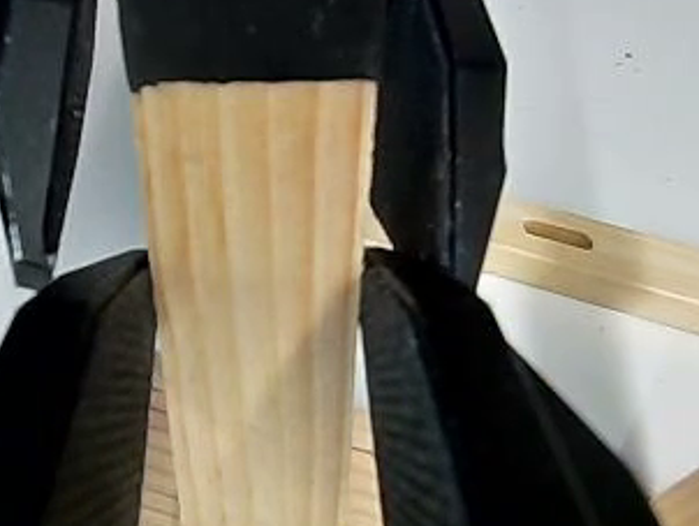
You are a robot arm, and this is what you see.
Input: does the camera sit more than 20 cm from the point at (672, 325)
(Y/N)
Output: Y
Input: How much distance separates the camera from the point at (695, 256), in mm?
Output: 349 mm
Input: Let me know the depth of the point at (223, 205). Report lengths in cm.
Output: 9.4 cm
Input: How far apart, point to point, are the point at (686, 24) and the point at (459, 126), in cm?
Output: 45.1 cm
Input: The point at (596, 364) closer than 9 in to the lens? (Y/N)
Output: N
